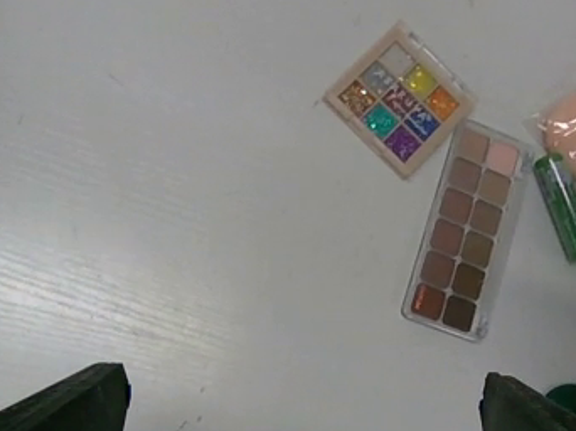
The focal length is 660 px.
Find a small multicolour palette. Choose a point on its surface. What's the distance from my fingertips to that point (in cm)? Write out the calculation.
Where the fingertips would meet: pixel (299, 385), depth: about 14.9 cm
Small multicolour palette: pixel (400, 98), depth: about 40.2 cm
Forward = object depth - fingertip depth = 40.2 - 14.9 = 25.3 cm
Right of the fingertips: about 5.1 cm
Down from the fingertips: about -14.6 cm
Straight-line distance = sqrt(forward^2 + right^2 + down^2) = sqrt(25.3^2 + 5.1^2 + (-14.6)^2) = 29.7 cm
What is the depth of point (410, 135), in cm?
40.2
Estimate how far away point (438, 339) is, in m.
0.395
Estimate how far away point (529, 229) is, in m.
0.416
